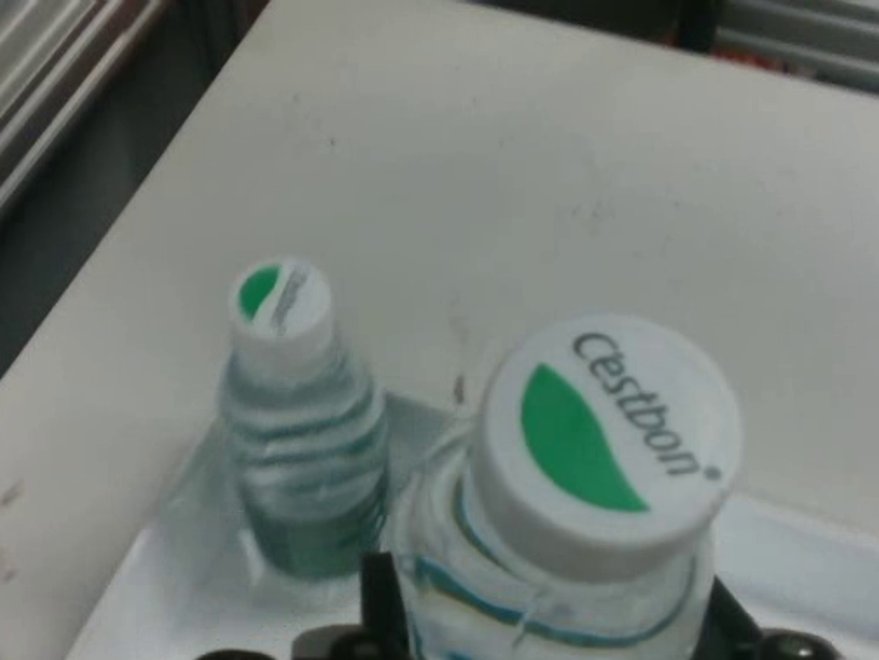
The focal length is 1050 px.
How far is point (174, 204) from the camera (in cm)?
57.2
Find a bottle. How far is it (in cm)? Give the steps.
Location: (301, 408)
Endpoints: (225, 435), (382, 406)
Apparent span = √((382 − 225)² + (435 − 406)²) = 160 px
Physical span ≈ 5.5 cm
Distance = focal length × physical span / apparent span = 1050 × 5.5 / 160 = 36.1 cm
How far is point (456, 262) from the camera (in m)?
0.54
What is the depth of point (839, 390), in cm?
48.8
